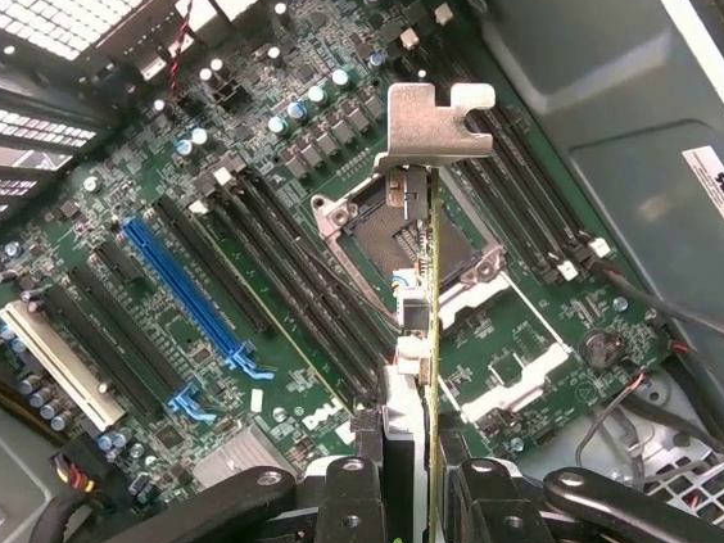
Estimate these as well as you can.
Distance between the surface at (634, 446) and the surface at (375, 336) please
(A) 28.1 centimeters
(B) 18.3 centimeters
(B) 18.3 centimeters
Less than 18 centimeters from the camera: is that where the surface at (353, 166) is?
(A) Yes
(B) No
(B) No
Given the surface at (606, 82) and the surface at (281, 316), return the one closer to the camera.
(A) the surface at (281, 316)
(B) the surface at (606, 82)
(B) the surface at (606, 82)
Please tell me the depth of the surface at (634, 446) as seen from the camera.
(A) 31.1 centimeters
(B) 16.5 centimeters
(A) 31.1 centimeters
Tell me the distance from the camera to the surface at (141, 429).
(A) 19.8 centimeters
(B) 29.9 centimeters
(B) 29.9 centimeters
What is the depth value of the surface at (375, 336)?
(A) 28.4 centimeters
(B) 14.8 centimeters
(A) 28.4 centimeters
